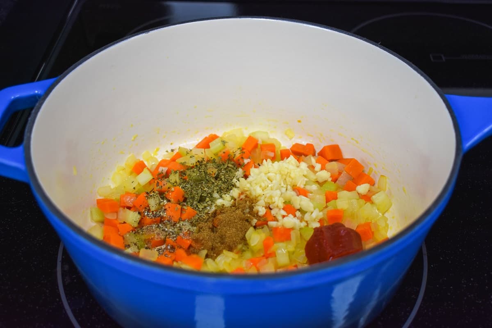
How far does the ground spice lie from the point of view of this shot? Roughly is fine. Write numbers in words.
Fifty centimetres.
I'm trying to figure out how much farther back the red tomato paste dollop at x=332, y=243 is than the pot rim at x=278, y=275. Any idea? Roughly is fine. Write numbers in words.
Ten centimetres.
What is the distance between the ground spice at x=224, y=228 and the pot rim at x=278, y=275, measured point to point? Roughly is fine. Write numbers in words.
Fourteen centimetres.
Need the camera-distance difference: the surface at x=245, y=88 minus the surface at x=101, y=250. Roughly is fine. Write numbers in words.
Twenty centimetres.
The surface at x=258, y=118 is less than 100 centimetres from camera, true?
Yep.
